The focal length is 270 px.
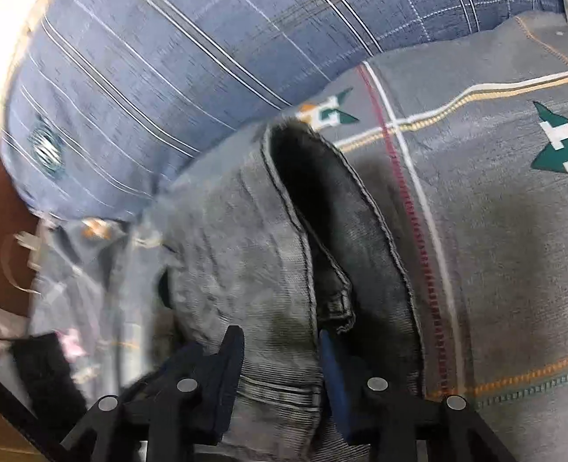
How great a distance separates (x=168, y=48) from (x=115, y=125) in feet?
0.540

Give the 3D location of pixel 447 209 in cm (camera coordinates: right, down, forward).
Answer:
(10.6, -1.7, 15.4)

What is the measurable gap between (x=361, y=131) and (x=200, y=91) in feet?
0.769

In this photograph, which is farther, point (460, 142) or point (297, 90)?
point (297, 90)

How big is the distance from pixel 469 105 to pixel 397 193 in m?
0.108

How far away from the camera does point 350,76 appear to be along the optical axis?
0.288 meters

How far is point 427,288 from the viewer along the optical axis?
0.146 m

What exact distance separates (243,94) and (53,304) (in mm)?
579

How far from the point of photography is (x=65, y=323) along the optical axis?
1.335ft

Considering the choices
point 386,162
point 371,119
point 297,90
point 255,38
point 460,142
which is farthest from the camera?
point 297,90

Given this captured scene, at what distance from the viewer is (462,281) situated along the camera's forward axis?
13.4cm

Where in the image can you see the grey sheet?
[515,248]

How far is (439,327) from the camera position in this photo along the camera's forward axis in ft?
0.438

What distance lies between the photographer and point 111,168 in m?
0.423

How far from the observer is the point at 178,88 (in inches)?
12.80

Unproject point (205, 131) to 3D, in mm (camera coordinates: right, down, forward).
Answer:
(-118, -155, 383)

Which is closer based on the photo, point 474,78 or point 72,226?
point 474,78

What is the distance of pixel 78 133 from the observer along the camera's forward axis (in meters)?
0.372

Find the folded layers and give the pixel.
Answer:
(238,248)
